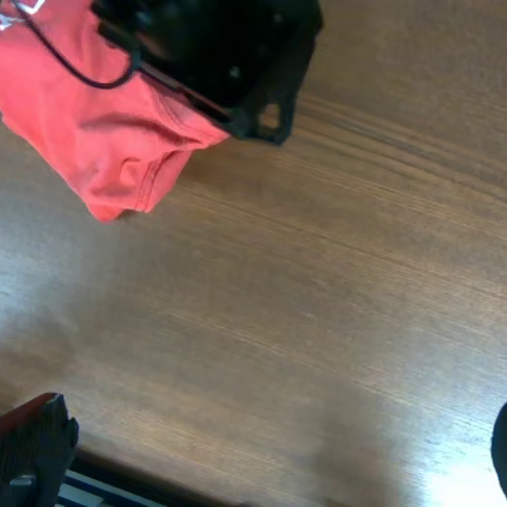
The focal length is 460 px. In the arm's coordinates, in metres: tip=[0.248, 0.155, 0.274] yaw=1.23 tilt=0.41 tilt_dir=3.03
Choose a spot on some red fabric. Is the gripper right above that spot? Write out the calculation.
Red fabric: pixel (119, 135)
Spot straight below the gripper: (316, 286)
Error right in the image ≈ -0.144 m
Error up in the image ≈ 0.113 m
Image right, in the arm's axes = (cos(yaw), sin(yaw)) = (cos(1.23), sin(1.23)) = (0.334, 0.942)
Image up, in the arm's axes = (-sin(yaw), cos(yaw)) = (-0.942, 0.334)
Move = error right · image right + error up · image up = -0.144 · (0.334, 0.942) + 0.113 · (-0.942, 0.334) = (-0.155, -0.098) m
Goal = tip + move = (0.248, 0.155) + (-0.155, -0.098) = (0.093, 0.057) m
Length of the move = √((-0.155)² + (-0.098)²) = 0.183 m
Lined up (within 0.02 m)? 0.183 ≥ 0.02, so no
